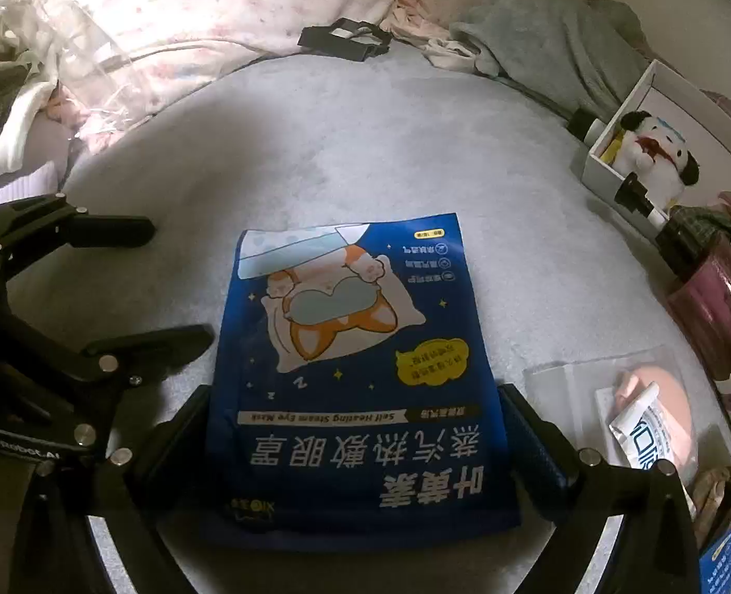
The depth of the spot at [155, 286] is 12.6 centimeters.
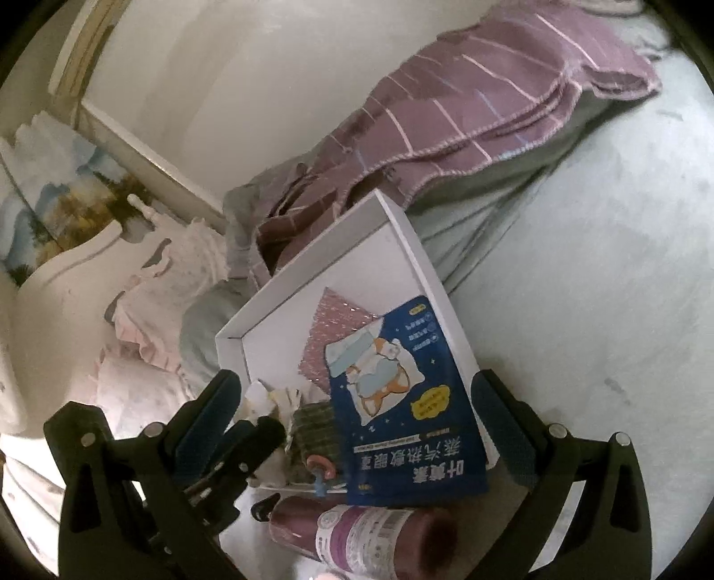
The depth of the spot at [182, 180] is 99.0 centimeters.
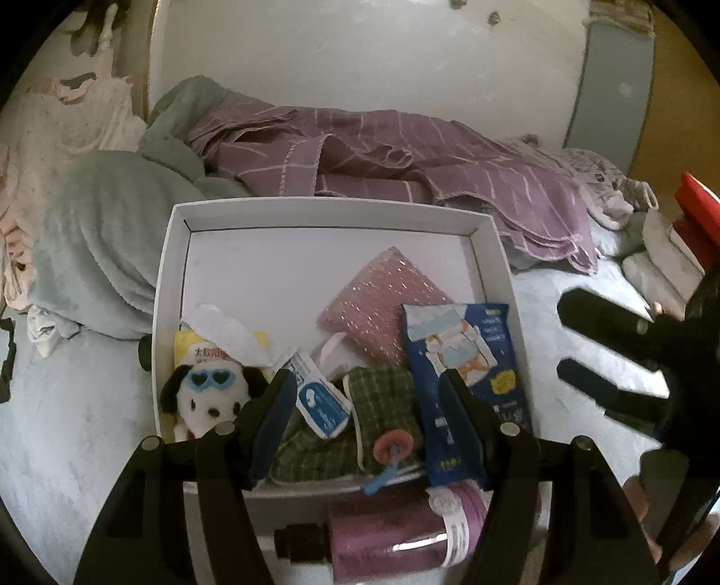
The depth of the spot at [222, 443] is 6.5 centimeters.
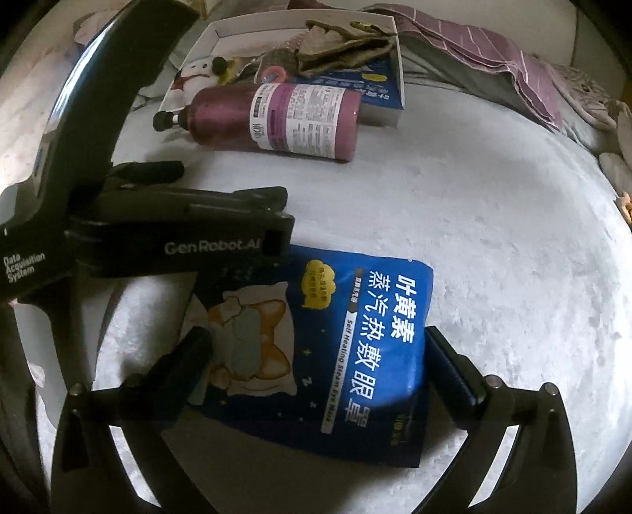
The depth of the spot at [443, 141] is 18.2 centimeters.
